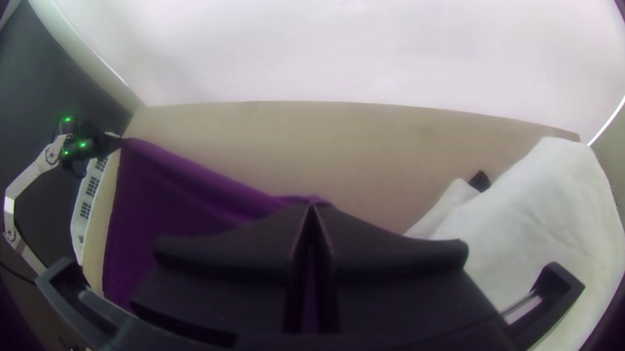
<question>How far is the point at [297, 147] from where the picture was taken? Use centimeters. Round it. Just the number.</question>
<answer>33</answer>
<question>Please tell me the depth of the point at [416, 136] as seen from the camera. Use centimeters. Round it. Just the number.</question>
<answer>28</answer>
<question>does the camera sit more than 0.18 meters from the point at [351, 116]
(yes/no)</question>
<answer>yes</answer>
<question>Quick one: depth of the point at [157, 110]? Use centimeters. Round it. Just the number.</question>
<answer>56</answer>
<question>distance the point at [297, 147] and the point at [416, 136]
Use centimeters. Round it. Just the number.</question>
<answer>17</answer>
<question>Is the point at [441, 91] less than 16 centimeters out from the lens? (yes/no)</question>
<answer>no</answer>
